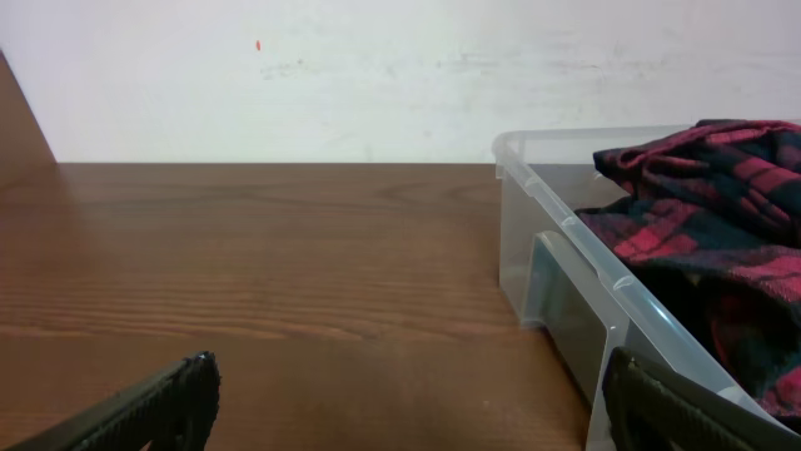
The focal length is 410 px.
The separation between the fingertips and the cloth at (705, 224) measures 0.23 meters.
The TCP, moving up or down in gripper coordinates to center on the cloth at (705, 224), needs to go 0.03 meters down.
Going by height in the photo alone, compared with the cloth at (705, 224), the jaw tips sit lower.
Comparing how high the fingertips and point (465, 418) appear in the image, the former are higher.
